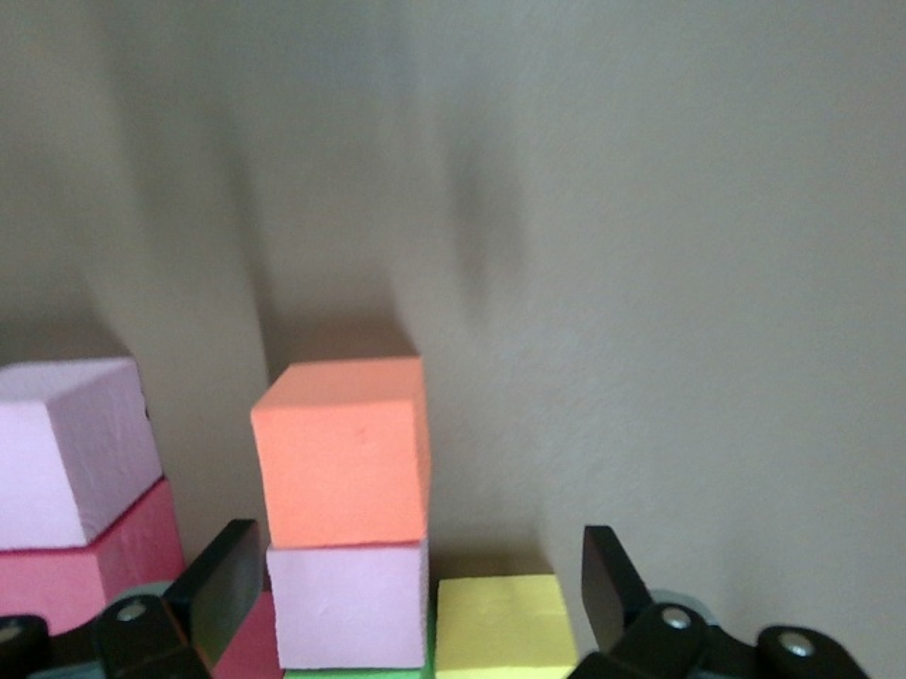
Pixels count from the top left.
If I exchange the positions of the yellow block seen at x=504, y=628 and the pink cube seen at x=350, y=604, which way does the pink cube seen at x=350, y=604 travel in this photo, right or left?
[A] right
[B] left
[A] right
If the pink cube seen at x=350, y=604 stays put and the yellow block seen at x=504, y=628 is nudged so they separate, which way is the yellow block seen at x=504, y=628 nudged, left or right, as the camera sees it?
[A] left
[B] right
[B] right
